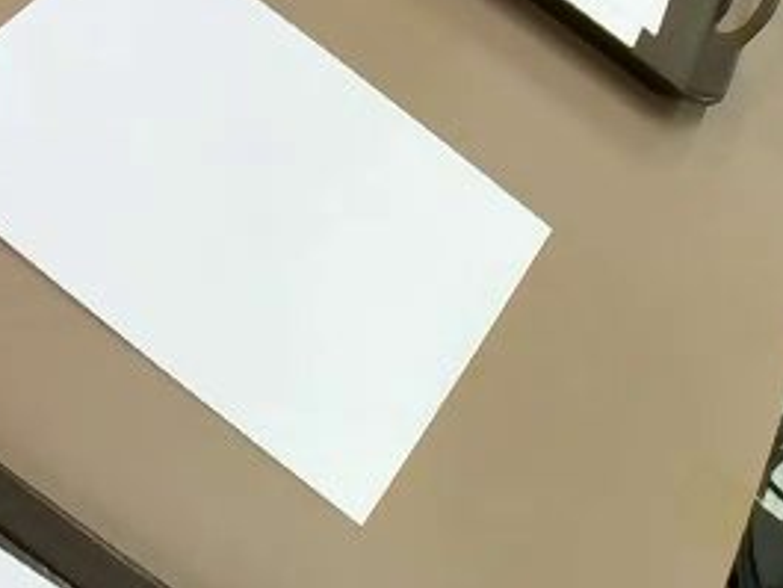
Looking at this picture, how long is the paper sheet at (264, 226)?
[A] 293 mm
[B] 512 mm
A

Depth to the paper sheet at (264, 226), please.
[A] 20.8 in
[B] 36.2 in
A

